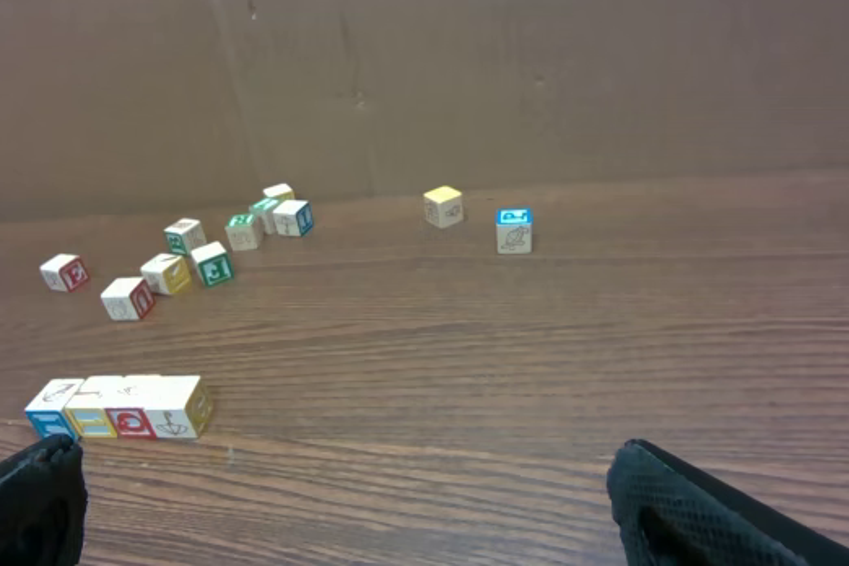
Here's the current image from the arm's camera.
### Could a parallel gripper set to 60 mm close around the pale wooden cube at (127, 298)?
yes

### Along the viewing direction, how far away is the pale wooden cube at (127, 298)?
18.7 in

